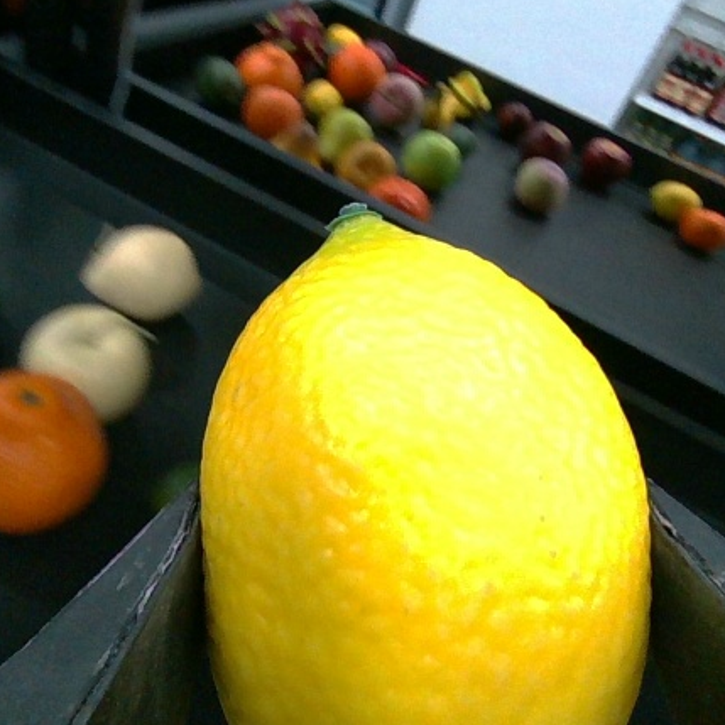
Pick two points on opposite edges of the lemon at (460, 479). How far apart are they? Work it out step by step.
Actual span: about 5.6 cm
Edge pixels: (201, 479), (644, 479)
Span in pixels = 644 - 201 = 443 px
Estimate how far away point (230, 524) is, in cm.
7.7
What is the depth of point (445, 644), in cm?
6.7
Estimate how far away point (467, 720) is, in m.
0.07
